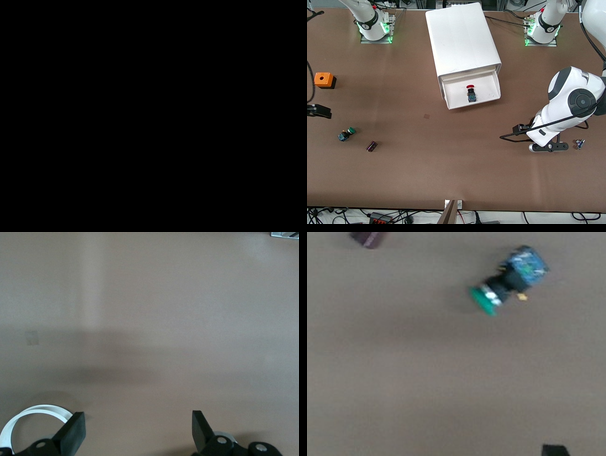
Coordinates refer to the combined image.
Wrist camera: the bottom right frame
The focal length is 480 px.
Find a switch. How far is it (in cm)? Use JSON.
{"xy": [506, 281], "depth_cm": 49.6}
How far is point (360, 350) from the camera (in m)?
0.53
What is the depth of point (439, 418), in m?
0.55
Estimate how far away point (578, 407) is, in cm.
54.4
